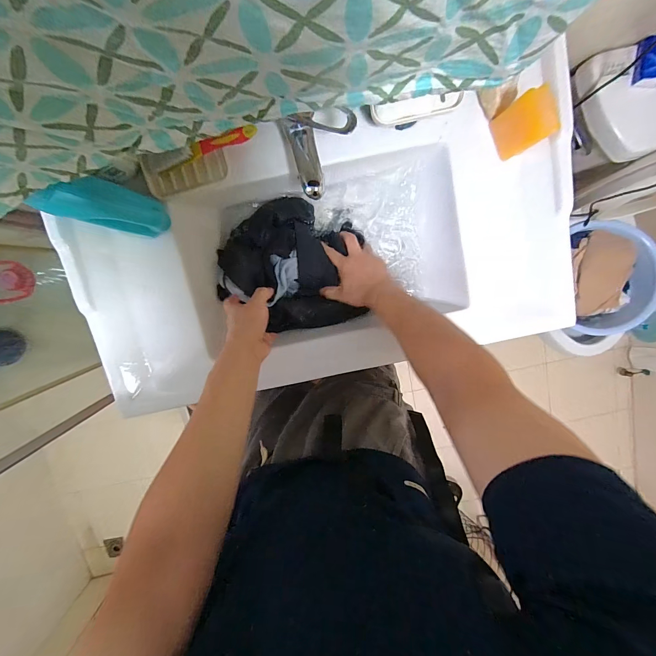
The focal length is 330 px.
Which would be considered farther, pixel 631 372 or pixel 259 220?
pixel 631 372

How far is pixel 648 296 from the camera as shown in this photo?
0.965 metres

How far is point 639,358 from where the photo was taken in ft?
4.584

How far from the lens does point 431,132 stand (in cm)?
53.5

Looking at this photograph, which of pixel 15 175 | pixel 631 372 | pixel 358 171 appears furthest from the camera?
pixel 631 372

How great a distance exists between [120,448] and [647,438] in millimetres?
2489

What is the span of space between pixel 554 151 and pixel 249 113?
19.33 inches

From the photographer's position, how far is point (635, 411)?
1487mm

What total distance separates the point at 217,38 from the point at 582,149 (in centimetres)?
84.0

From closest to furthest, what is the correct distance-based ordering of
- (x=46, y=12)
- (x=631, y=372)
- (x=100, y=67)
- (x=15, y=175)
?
(x=46, y=12) < (x=100, y=67) < (x=15, y=175) < (x=631, y=372)

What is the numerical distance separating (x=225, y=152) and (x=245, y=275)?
0.202 meters

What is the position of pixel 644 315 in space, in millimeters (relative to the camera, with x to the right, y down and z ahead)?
(931, -37, 977)

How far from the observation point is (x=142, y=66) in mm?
188

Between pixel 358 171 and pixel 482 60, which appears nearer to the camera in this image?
pixel 482 60

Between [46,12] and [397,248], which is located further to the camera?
[397,248]

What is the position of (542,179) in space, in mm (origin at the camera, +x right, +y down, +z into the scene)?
(338, -235, 524)

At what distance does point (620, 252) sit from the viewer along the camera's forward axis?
3.142 feet

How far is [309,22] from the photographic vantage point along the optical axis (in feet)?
0.556

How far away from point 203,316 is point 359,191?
37.7 cm

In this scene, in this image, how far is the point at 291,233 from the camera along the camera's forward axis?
613 millimetres

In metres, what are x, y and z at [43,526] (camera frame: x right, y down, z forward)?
(-1.220, 0.852, 1.426)

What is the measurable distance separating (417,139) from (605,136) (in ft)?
1.417

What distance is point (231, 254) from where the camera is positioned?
618 mm
